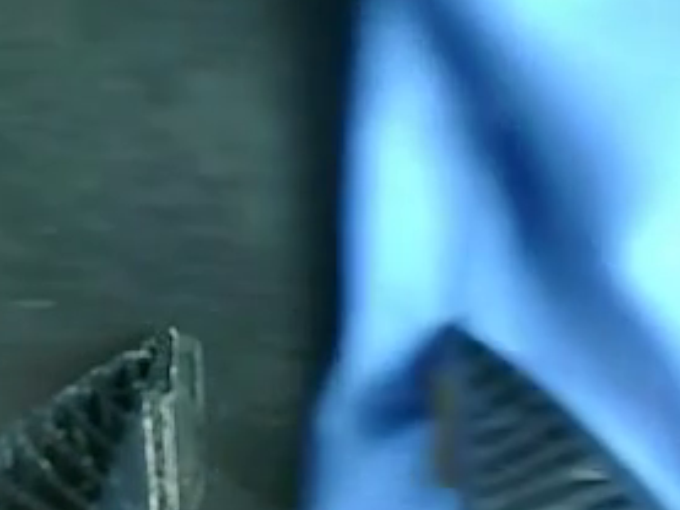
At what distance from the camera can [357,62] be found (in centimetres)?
15.1

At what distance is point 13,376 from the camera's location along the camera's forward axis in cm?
15.7

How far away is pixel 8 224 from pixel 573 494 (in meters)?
0.09

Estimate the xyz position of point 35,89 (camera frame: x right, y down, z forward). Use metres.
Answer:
(-0.041, -0.022, 0.146)

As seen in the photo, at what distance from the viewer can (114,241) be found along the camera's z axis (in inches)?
6.05

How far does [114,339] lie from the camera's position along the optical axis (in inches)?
6.19

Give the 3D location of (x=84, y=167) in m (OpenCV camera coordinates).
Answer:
(-0.035, -0.012, 0.150)

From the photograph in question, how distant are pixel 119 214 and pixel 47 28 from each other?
0.089 ft

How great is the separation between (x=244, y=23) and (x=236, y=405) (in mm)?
55

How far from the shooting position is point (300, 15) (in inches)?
5.80

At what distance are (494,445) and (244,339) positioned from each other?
57 millimetres

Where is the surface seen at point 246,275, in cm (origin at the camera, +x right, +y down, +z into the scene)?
(-1.3, 0.3, 15.7)

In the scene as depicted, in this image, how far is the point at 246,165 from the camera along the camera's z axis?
153 millimetres

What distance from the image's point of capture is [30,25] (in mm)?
143

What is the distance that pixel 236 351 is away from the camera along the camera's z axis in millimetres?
160

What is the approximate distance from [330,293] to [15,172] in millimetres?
47

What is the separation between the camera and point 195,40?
0.479 ft
